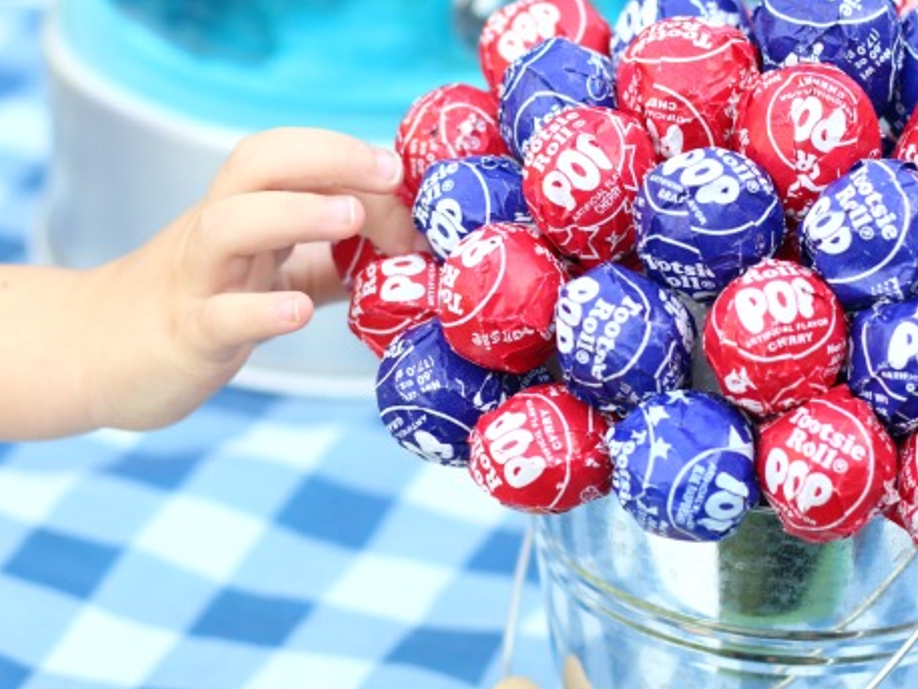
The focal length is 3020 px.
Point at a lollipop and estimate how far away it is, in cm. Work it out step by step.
Position in the image: (706, 219)
Endpoints: (645, 268), (764, 173)
Apparent size = √((764 - 645)² + (268 - 173)²) = 152 px
True size ≈ 3.0 cm
Distance = focal length · true size / apparent size = 3020 · 3.0 / 152 = 59.6 cm
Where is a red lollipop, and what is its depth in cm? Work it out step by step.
Position in the image: (806, 129)
Endpoints: (752, 159), (866, 95)
Apparent size = √((866 - 752)² + (159 - 95)²) = 131 px
True size ≈ 2.7 cm
Distance = focal length · true size / apparent size = 3020 · 2.7 / 131 = 62.2 cm
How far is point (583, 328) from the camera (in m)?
0.597
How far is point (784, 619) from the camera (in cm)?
64.1
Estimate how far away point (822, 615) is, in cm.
63.8
